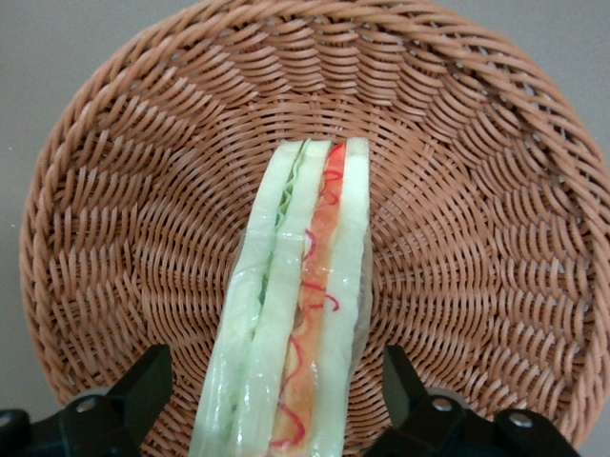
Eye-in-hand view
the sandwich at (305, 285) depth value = 14cm.
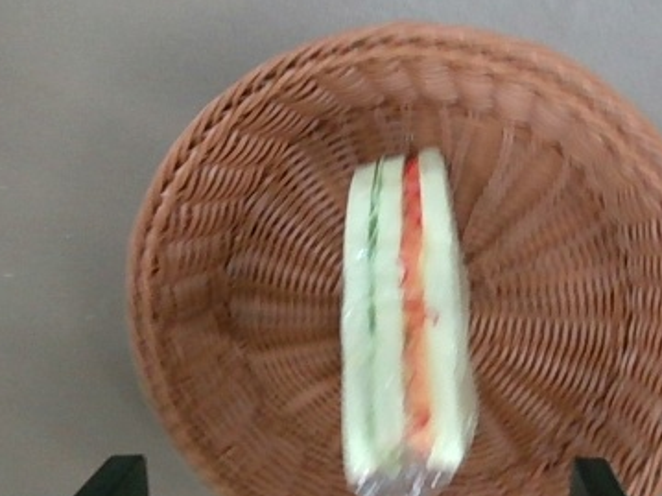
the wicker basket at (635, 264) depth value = 35cm.
